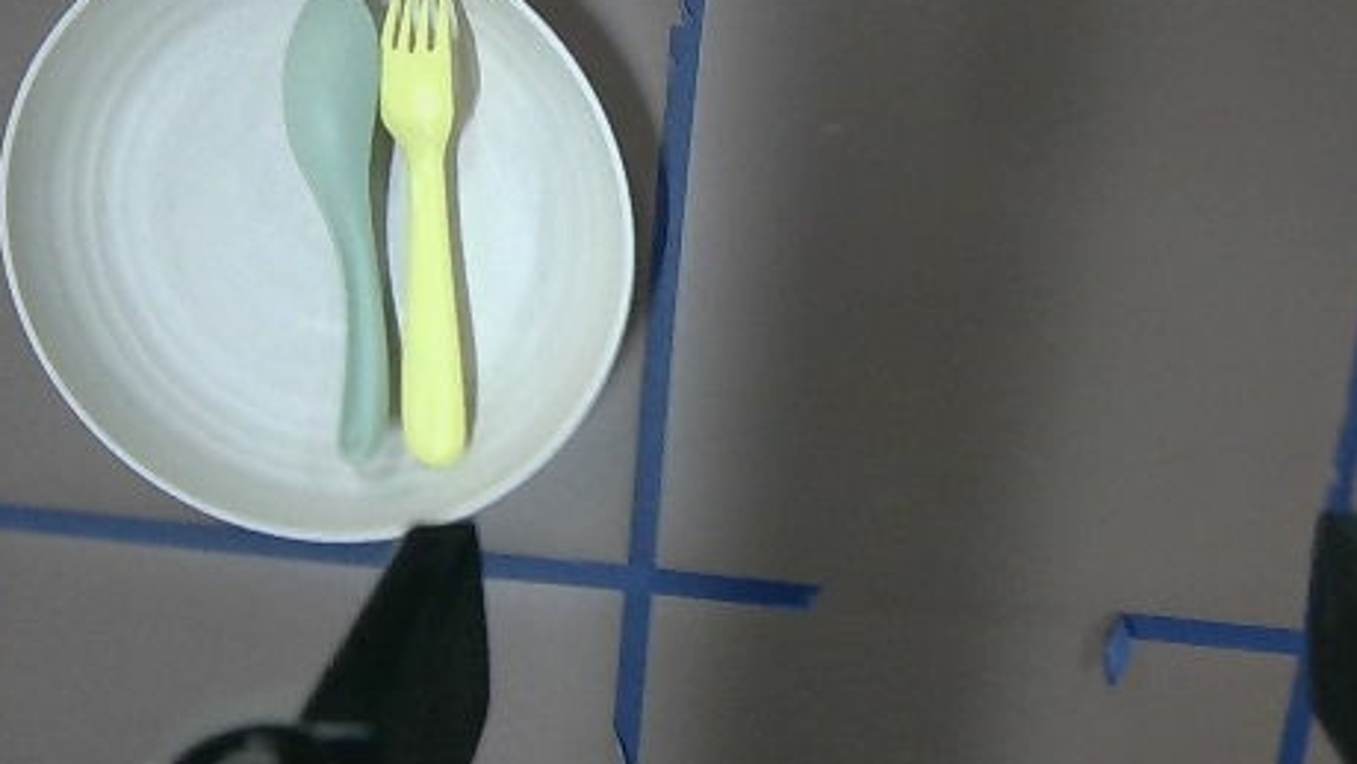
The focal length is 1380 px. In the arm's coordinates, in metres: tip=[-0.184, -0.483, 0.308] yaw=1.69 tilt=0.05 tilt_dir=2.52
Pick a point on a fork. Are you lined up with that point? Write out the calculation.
Fork: at (420, 25)
Going straight down, the gripper lands at: (821, 174)
Error right in the image ≈ -0.124 m
Error up in the image ≈ 0.053 m
Image right, in the arm's axes = (cos(yaw), sin(yaw)) = (cos(1.69), sin(1.69)) = (-0.119, 0.993)
Image up, in the arm's axes = (-sin(yaw), cos(yaw)) = (-0.993, -0.119)
Move = error right × image right + error up × image up = -0.124 × (-0.119, 0.993) + 0.053 × (-0.993, -0.119) = (-0.038, -0.129) m
Goal = tip + move = (-0.184, -0.483) + (-0.038, -0.129) = (-0.222, -0.612) m
Distance to move = √((-0.038)² + (-0.129)²) = 0.134 m
Lined up (within 0.02 m)? 0.134 ≥ 0.02, so no
